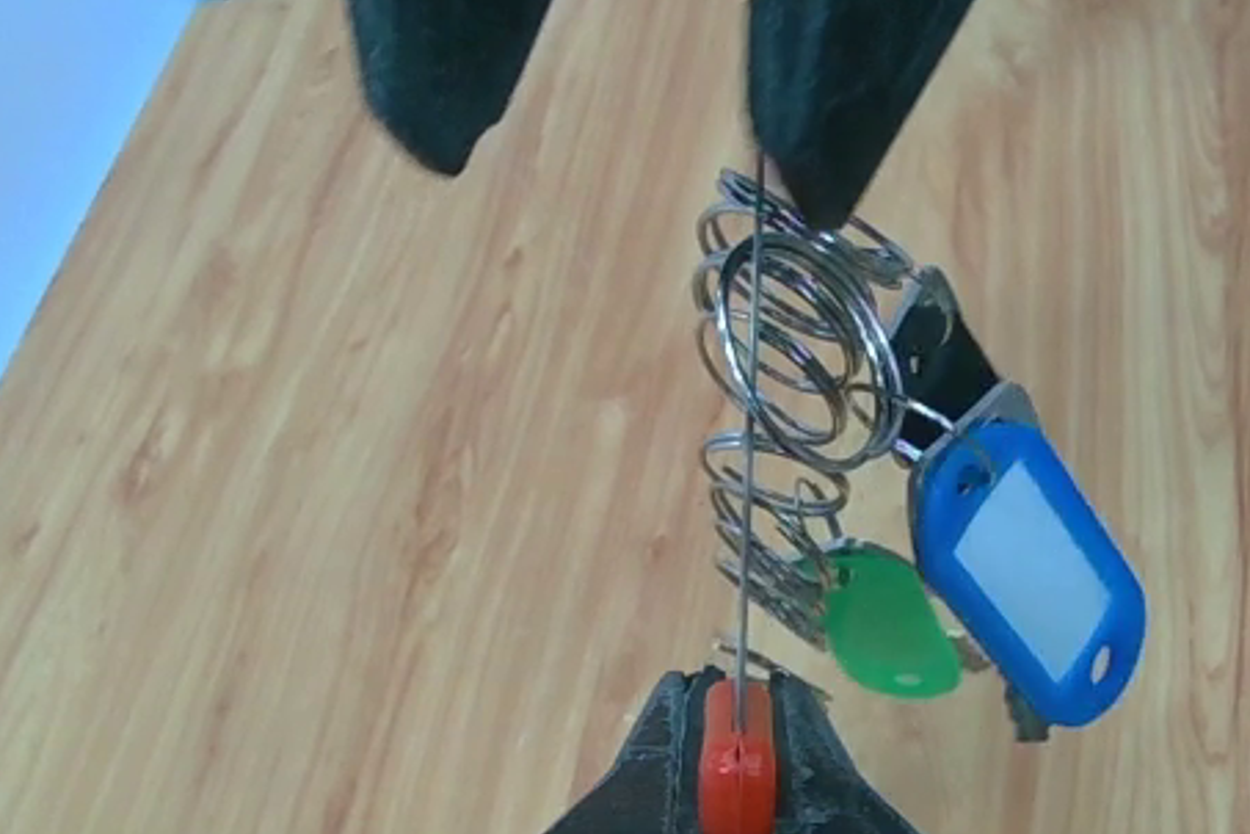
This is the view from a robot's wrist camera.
Q: Seen through the back of a slide of this image, which side holds the green-headed key near [892, 647], right or left?
A: Left
Q: Does the blue key near [1022, 564] lie within pixel columns 0 to width / 2?
A: No
Q: I want a half-size crop that excludes the green-headed key near [892, 647]. Which half do I discard, left or right?
A: Right
